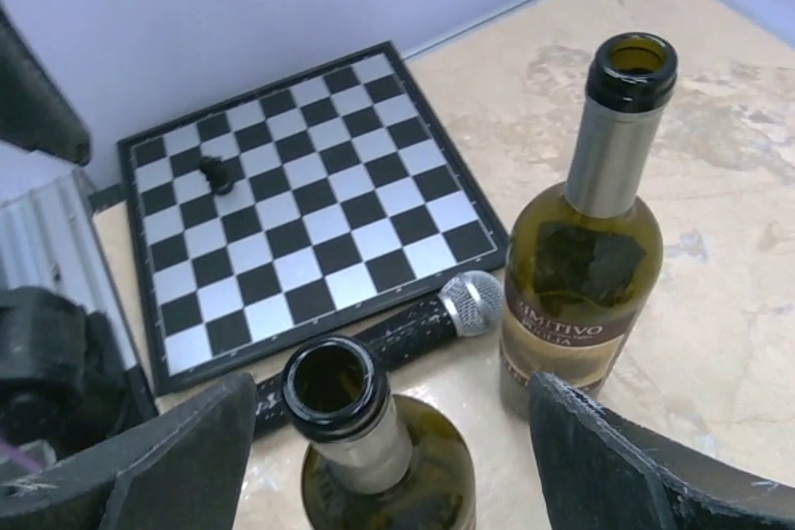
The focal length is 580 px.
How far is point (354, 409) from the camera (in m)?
0.144
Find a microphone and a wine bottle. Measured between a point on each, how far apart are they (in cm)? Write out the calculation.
Microphone: at (454, 314), depth ≈ 43.8 cm
Wine bottle: at (388, 480), depth ≈ 19.6 cm
Offset in the image plane ≈ 7.4 cm
Depth offset = 43.8 - 19.6 = 24.2 cm
Distance = sqrt(offset in the image plane^2 + depth offset^2) = sqrt(7.4^2 + 24.2^2) = 25.3 cm
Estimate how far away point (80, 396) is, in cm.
37.1
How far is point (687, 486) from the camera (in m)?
0.076
